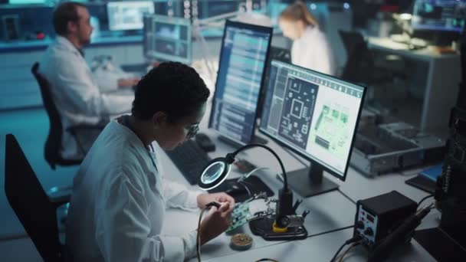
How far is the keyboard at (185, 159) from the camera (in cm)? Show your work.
Edge pixels: (167, 150), (195, 184)
Physical span ~ 18.5 cm
Apparent span = sqrt((195 - 167)**2 + (184 - 150)**2) = 44 px
Focal length ~ 410 px
Distance = focal length * physical span / apparent span = 410 * 18.5 / 44 = 172.4 cm
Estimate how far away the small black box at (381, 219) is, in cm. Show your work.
Edge pixels: (353, 237), (403, 194)
Physical span ~ 18.2 cm
Apparent span = sqrt((403 - 353)**2 + (237 - 194)**2) = 66 px
Distance = focal length * physical span / apparent span = 410 * 18.2 / 66 = 113.1 cm
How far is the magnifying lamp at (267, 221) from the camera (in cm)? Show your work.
Edge pixels: (214, 158), (305, 237)
Physical span ~ 35.9 cm
Apparent span = sqrt((305 - 214)**2 + (237 - 158)**2) = 121 px
Distance = focal length * physical span / apparent span = 410 * 35.9 / 121 = 121.6 cm
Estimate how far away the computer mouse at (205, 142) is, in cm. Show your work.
Edge pixels: (197, 133), (213, 151)
Physical span ~ 11.2 cm
Apparent span = sqrt((213 - 197)**2 + (151 - 133)**2) = 24 px
Distance = focal length * physical span / apparent span = 410 * 11.2 / 24 = 191.3 cm
